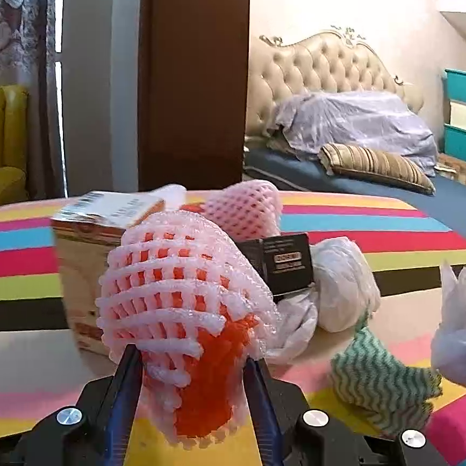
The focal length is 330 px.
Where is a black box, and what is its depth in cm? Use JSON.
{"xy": [285, 258], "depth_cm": 21.6}
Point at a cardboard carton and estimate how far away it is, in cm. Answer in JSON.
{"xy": [83, 252], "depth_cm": 17.3}
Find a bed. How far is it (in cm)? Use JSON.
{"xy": [459, 199], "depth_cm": 129.4}
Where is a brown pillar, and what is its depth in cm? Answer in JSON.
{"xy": [196, 54], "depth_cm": 66.9}
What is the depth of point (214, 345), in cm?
11.0
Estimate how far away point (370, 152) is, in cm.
130.8
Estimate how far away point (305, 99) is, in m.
1.579
